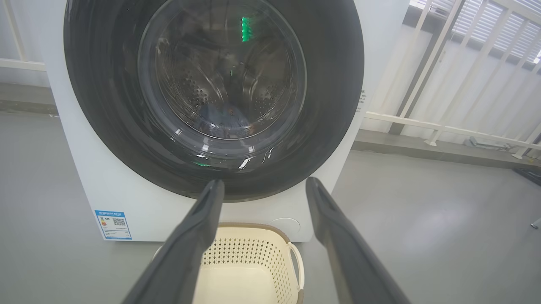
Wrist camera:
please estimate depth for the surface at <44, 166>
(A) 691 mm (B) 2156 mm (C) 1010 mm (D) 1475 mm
A
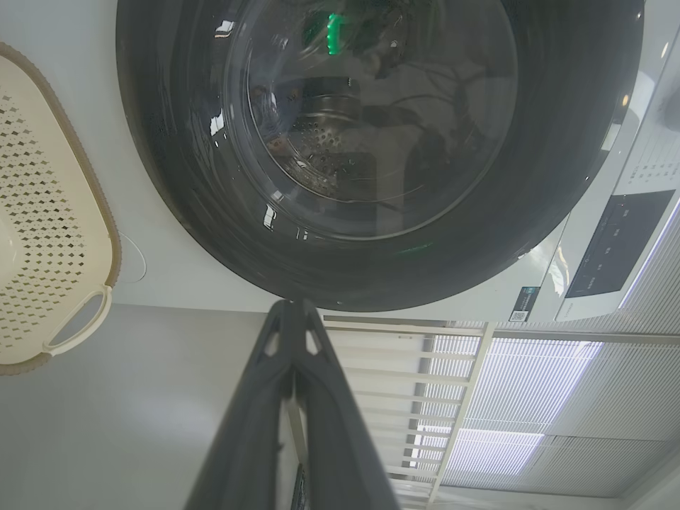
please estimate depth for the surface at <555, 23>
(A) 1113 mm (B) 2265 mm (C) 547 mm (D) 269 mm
D
